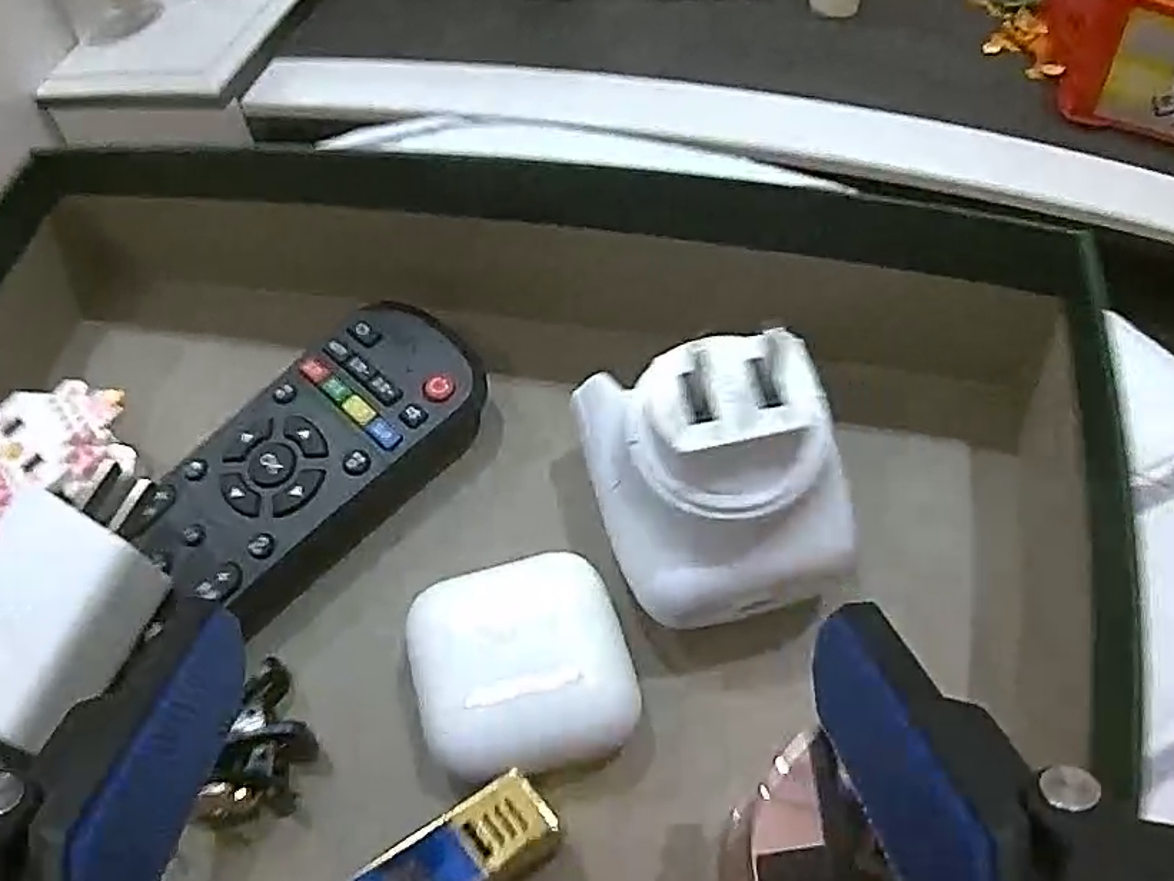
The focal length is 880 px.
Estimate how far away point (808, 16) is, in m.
0.85
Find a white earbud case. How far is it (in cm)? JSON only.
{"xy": [521, 665], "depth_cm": 16.3}
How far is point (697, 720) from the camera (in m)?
0.17
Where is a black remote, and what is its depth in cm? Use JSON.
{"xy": [313, 451], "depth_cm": 20.1}
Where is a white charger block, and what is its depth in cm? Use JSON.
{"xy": [42, 622], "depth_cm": 15.7}
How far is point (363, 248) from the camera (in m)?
0.22
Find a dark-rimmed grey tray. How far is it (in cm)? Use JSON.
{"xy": [1093, 408], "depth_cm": 14.9}
